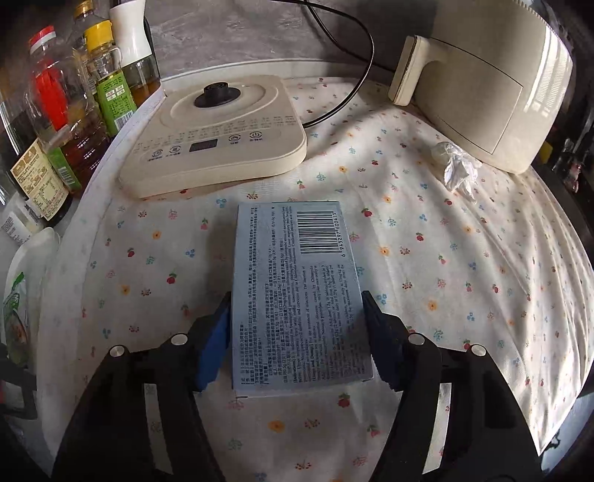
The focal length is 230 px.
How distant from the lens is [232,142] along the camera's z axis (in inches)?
6.59

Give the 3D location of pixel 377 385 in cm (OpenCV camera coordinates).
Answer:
(4.2, 7.7, 9.5)

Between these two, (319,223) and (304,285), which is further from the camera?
(319,223)

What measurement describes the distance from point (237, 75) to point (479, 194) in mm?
359

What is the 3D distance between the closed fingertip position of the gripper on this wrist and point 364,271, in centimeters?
4.4

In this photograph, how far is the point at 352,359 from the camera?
8.9 cm

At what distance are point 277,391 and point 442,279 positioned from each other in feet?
0.411

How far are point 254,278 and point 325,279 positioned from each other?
0.034 metres

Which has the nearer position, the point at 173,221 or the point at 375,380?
the point at 375,380

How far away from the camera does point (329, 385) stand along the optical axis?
8.2cm

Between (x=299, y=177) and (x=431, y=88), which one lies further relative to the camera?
(x=431, y=88)

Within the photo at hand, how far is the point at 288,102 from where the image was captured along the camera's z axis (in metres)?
0.210

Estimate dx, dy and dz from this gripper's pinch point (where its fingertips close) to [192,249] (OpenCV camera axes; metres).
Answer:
(-0.067, -0.027, 0.006)

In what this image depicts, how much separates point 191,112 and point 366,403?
11.51 inches

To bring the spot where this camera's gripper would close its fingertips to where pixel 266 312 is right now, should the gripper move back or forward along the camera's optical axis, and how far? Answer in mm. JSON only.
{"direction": "back", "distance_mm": 32}

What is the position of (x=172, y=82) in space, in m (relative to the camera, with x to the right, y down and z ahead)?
(-0.194, -0.242, 0.256)

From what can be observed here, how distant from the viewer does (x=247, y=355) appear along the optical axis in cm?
8.7

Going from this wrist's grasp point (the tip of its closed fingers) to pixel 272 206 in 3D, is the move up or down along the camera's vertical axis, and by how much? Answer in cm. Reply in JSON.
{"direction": "up", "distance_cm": 5.3}

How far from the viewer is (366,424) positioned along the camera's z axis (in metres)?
0.082

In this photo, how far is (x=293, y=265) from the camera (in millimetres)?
112

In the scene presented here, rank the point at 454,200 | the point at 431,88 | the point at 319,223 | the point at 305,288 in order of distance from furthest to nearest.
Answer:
the point at 431,88 > the point at 454,200 > the point at 319,223 > the point at 305,288

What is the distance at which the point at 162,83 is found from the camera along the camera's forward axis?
24.9 centimetres

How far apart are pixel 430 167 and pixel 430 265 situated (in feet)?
0.378

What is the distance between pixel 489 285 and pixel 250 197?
19.4cm

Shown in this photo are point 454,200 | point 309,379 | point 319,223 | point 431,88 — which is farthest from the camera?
point 431,88

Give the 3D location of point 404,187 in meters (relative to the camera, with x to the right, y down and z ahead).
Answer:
(0.094, -0.043, 0.180)

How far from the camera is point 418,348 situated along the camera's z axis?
67 millimetres
